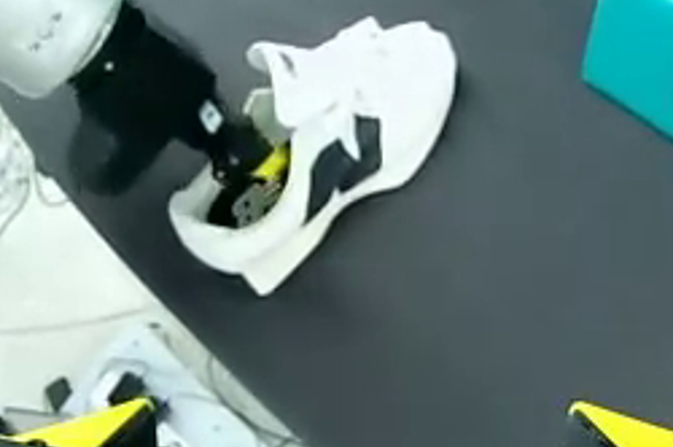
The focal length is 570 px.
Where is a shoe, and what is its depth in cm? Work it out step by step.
Position in the image: (356, 103)
Edges: (247, 277), (379, 27)
Apparent size = sqrt((379 - 247)**2 + (277 - 27)**2) = 283 px
Real size ~ 24.1 cm
Depth = focal length * real size / apparent size = 570 * 24.1 / 283 = 48.5 cm
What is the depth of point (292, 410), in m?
0.453
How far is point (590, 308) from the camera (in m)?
0.439
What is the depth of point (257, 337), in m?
0.479
